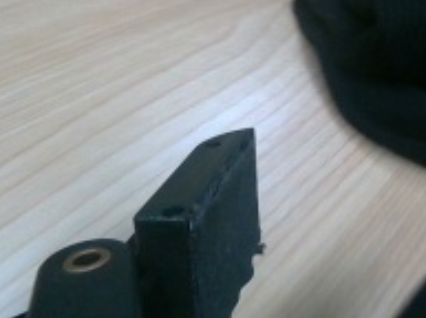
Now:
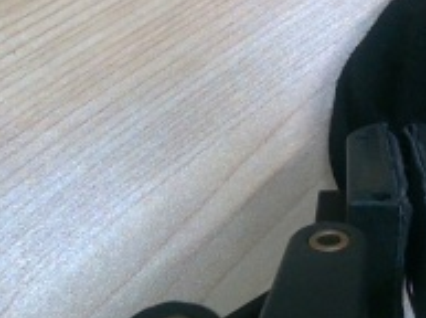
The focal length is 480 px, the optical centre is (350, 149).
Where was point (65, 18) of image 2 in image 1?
out of view
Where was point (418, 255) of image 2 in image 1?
on the gripper
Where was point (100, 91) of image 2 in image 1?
out of view
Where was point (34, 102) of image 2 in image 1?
out of view
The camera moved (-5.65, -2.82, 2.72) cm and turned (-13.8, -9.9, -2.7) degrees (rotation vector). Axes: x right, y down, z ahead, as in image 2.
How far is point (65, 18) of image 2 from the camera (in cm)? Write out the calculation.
Match in image 1: out of view, so can't triangulate
Depth by eye ~ 11.9 cm
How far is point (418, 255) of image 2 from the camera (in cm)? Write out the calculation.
Match in image 1: it moves with the camera, so can't triangulate
Depth by eye ~ 8.2 cm
